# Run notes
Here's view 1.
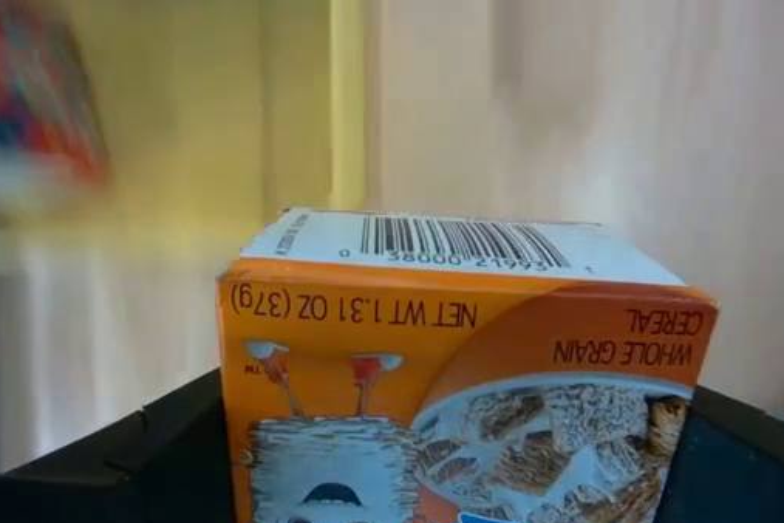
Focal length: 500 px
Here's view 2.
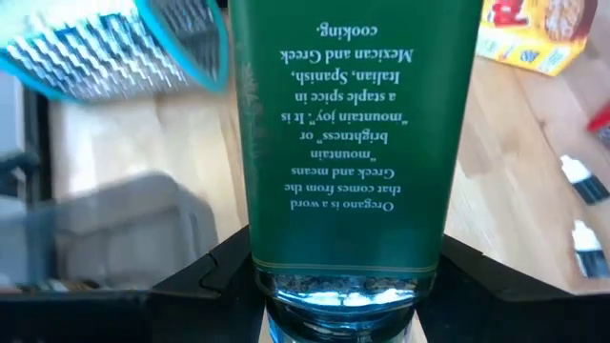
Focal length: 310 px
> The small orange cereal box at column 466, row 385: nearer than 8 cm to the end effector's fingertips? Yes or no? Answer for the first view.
yes
